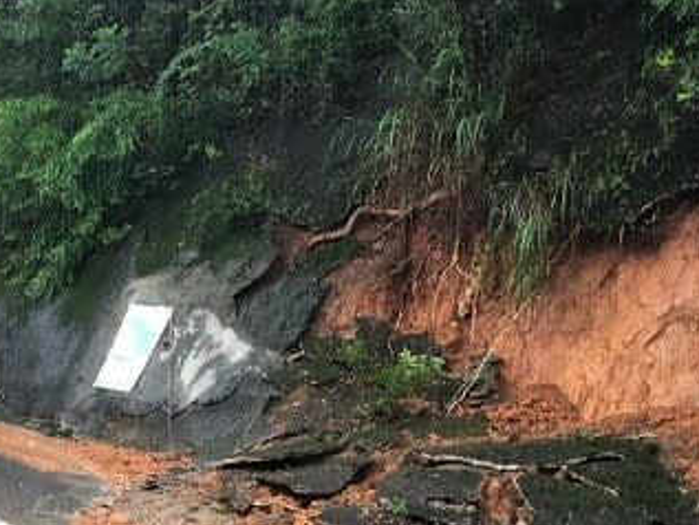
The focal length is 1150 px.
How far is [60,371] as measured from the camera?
15.3 metres

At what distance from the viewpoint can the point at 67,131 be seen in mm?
15764

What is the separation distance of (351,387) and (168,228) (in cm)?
462

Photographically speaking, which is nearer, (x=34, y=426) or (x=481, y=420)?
(x=481, y=420)

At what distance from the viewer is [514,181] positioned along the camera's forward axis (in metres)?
11.5

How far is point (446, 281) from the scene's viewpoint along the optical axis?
39.6 ft

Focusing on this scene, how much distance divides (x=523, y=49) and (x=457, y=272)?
2.37 meters

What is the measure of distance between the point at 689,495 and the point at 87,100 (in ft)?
34.4

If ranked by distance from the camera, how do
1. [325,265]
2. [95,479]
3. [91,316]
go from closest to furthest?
[95,479] → [325,265] → [91,316]

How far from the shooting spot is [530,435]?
9761 millimetres

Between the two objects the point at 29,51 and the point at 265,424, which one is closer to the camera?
the point at 265,424

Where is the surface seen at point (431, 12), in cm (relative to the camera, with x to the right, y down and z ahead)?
(90, -282, 1329)

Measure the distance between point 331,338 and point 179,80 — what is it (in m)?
4.76

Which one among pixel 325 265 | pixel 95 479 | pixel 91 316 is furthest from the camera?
pixel 91 316

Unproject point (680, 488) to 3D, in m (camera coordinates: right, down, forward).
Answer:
(2.35, 1.62, 8.42)

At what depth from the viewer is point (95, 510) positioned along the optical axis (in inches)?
375

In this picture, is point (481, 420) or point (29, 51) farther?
point (29, 51)

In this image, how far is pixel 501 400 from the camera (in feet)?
35.1

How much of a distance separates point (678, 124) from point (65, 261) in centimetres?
879

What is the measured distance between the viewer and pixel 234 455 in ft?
35.7

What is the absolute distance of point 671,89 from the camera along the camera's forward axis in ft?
34.8

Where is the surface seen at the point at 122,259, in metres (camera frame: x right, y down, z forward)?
(-3.11, -0.05, 15.57)

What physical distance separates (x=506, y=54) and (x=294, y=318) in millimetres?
3576
